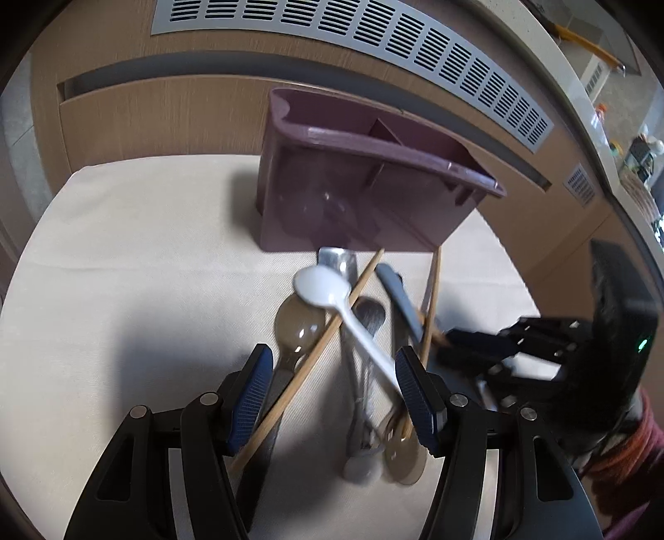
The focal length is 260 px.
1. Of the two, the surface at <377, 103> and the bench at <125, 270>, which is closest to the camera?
The bench at <125, 270>
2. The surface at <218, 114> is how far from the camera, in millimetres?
216 mm
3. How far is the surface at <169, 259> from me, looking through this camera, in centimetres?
15.9 cm
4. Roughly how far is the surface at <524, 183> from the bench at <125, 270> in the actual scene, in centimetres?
62.7 cm
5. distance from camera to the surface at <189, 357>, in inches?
5.1 in
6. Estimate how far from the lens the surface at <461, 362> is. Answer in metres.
0.163 m
